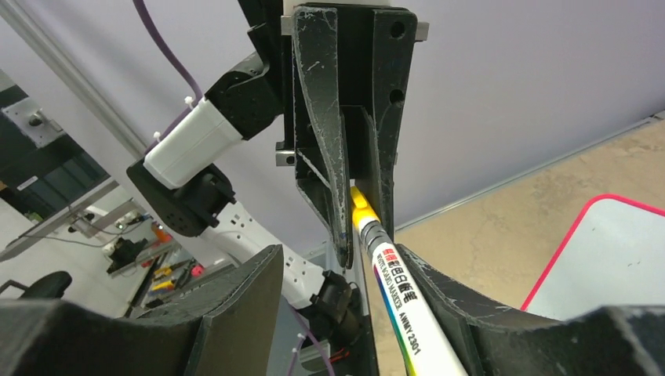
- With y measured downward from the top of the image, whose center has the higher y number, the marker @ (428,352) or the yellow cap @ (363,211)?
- the marker
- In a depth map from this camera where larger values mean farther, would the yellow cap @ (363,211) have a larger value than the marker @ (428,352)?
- yes
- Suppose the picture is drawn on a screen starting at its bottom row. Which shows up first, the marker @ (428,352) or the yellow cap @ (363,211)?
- the marker
